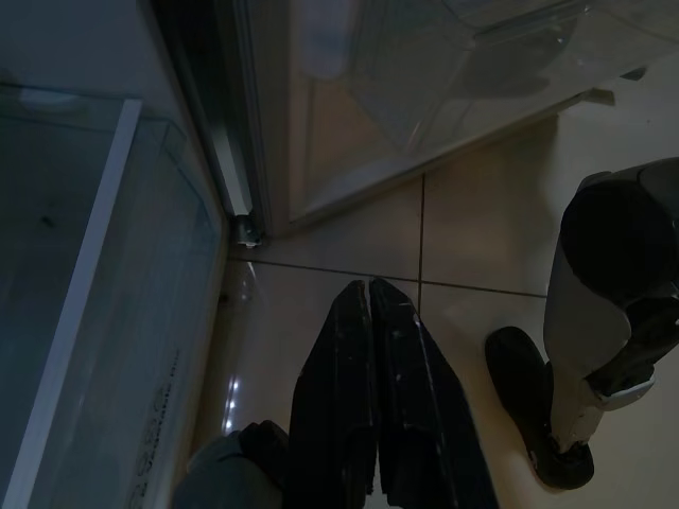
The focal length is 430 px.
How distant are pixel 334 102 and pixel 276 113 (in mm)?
55

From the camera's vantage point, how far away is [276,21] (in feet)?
0.75

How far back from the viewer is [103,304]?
0.25 metres

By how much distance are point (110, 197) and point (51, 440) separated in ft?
0.45

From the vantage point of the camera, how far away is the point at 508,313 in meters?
0.63

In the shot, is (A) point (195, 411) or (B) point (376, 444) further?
(A) point (195, 411)

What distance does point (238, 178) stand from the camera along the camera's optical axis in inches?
19.15

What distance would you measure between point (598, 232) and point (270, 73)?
0.25 m

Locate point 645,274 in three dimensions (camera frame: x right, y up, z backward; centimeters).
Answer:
(19.5, -1.2, -26.8)

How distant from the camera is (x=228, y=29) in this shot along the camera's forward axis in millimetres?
230

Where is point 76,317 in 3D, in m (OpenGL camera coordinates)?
(-0.147, -0.035, -0.233)

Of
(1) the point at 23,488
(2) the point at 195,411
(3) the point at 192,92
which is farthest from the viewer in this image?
(2) the point at 195,411

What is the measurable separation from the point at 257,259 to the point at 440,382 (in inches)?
21.80

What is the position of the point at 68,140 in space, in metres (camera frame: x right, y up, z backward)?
(-0.209, 0.087, -0.319)

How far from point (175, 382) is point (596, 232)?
0.39 metres

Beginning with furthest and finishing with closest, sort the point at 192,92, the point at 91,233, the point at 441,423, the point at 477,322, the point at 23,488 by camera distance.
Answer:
the point at 477,322 → the point at 192,92 → the point at 91,233 → the point at 23,488 → the point at 441,423

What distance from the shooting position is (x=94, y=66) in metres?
0.25

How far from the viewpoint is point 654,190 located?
0.26m

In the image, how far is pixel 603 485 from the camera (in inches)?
22.02

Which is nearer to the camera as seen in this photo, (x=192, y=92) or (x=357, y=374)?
(x=357, y=374)

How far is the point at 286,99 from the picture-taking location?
29.4cm

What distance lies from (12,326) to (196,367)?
0.20 meters

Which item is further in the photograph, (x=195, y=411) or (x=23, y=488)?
(x=195, y=411)
